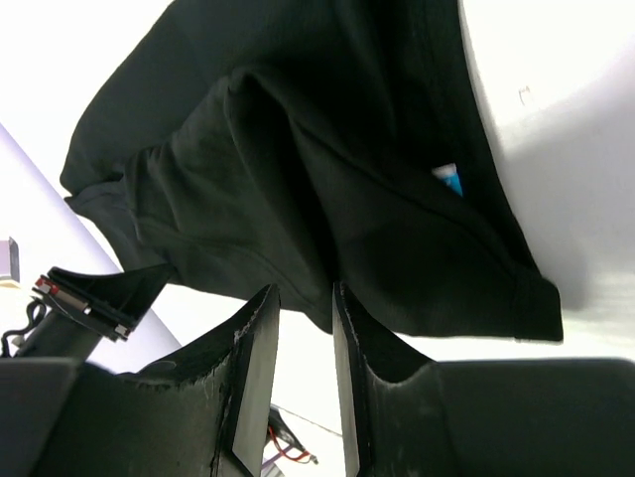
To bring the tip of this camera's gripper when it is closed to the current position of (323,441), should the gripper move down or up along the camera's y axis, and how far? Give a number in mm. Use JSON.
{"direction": "down", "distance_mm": 238}

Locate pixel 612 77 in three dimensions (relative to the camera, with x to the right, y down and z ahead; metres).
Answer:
(0.067, -0.037, 0.089)

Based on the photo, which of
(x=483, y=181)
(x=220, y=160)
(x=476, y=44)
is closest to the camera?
(x=476, y=44)

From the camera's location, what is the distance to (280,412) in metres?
0.58

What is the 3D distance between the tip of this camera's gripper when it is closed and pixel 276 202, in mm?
38

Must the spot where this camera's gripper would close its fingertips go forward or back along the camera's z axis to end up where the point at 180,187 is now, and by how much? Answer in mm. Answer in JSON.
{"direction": "forward", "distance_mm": 74}

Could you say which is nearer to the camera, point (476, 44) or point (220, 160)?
point (476, 44)

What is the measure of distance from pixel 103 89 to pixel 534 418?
12.88 inches

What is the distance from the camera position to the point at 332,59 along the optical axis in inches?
5.21

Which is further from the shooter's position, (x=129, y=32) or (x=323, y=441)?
(x=323, y=441)

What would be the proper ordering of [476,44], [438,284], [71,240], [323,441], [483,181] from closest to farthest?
[476,44]
[483,181]
[438,284]
[323,441]
[71,240]

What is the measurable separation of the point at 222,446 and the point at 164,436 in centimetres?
1.9

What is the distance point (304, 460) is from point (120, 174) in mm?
509

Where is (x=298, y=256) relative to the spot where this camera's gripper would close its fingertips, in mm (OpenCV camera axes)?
(-4, -12, 28)

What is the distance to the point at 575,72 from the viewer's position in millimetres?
93

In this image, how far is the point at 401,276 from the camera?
0.15 m

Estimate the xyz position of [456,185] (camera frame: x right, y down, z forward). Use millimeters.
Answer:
(46, -19, 132)

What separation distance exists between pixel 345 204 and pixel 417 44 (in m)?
0.06

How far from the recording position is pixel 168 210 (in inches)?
9.83

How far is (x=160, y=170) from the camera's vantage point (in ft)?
0.74

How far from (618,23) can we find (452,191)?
2.30 inches

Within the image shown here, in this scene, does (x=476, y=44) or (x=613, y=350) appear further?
(x=613, y=350)

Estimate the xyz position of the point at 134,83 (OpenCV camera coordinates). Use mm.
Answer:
(-115, -98, 242)

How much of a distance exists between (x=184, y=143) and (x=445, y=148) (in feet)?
0.44

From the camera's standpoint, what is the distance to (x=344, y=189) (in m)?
0.14

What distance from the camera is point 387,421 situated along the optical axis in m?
0.05

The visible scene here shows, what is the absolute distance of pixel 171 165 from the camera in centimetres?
22.1
